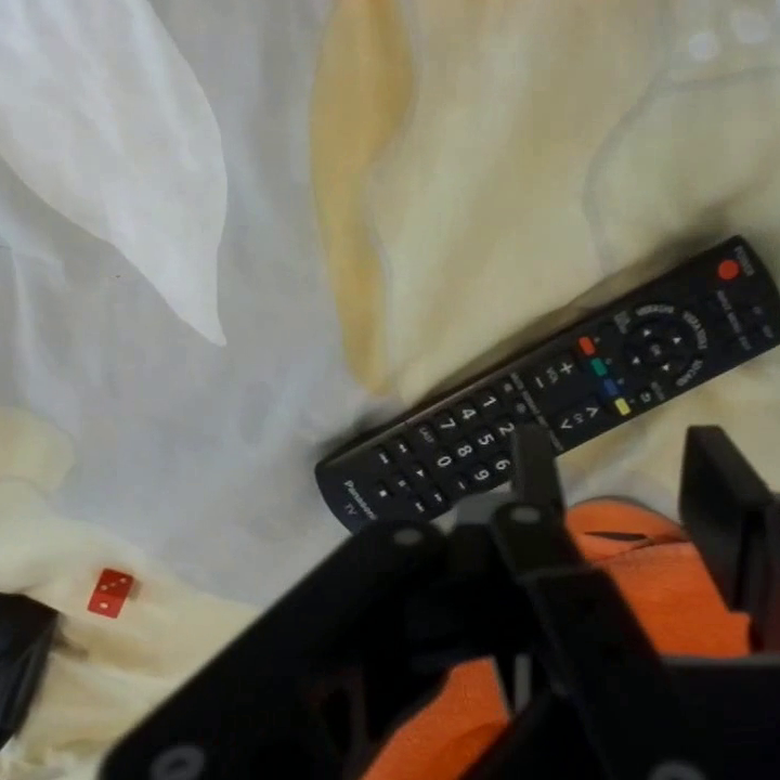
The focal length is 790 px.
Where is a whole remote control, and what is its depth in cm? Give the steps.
Position in the image: (554, 380)
Endpoints: (328, 504), (775, 282)
Size in pixels = sqrt((775 - 328)**2 + (504 - 282)**2) = 499 px
Actual size ~ 21.2 cm
Distance from the camera = focal length * actual size / size in pixels = 790 * 21.2 / 499 = 33.6 cm
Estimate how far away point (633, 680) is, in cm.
8.3
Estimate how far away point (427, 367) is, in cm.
34.0
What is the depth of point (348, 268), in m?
0.332
